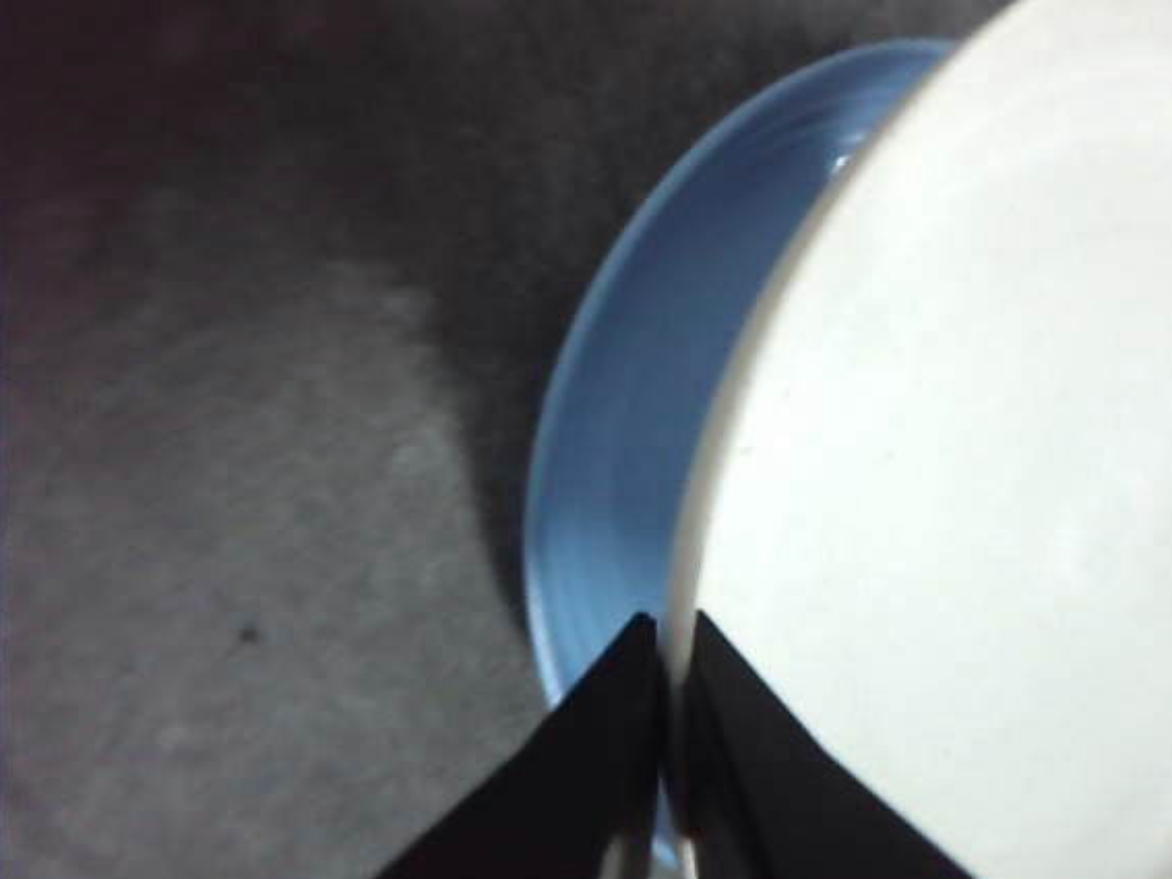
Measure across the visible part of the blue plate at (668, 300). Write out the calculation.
Actual size ≈ 13.2 cm
Edges: (532, 638), (822, 61)
Size in the image = √((822 - 532)² + (638 - 61)²) = 646 px
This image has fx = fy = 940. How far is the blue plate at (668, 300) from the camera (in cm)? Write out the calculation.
Depth = focal length · actual size / size in the image = 940 · 13.2 / 646 = 19.2 cm
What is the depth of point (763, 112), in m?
0.189
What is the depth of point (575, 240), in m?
0.198
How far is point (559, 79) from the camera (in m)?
0.191
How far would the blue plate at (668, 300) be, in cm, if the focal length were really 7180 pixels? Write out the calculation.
Depth = focal length · actual size / size in the image = 7180 · 13.2 / 646 = 146.7 cm
